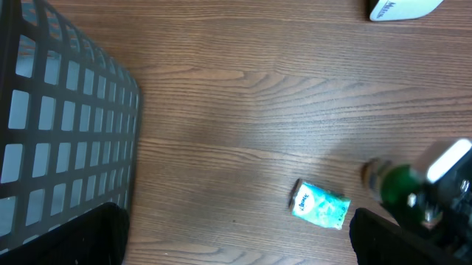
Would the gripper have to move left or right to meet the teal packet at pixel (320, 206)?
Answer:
Right
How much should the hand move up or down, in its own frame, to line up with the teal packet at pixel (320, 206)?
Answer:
6.8 inches down
